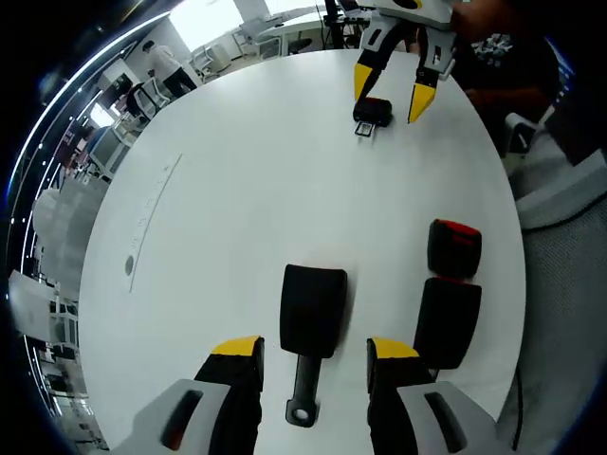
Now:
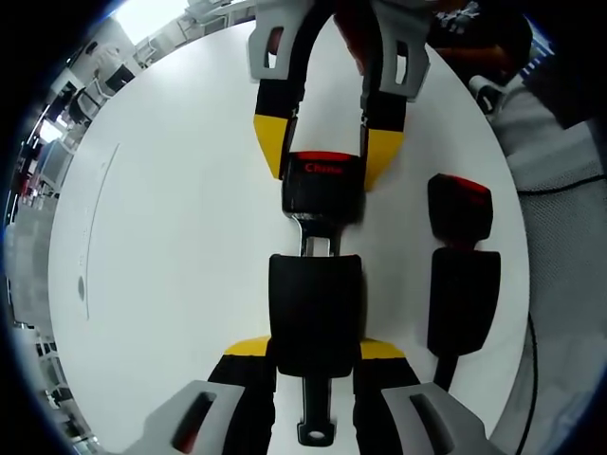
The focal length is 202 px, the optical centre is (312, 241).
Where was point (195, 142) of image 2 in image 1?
[256, 171]
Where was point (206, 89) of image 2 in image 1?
[265, 123]
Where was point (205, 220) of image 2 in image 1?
[258, 233]
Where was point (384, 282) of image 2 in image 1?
[383, 299]
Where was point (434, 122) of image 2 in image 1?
[450, 172]
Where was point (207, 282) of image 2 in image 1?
[252, 279]
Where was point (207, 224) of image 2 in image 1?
[259, 236]
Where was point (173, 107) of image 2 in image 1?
[236, 133]
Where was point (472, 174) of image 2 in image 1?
[477, 219]
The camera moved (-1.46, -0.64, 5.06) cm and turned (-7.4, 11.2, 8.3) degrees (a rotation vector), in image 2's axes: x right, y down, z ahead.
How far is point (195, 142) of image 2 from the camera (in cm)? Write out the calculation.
In image 1: (256, 171)
Lens distortion: too large to triangulate
Estimated depth ~ 16.1 cm
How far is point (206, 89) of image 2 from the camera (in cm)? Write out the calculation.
In image 1: (265, 123)
Lens distortion: too large to triangulate
Estimated depth ~ 18.0 cm
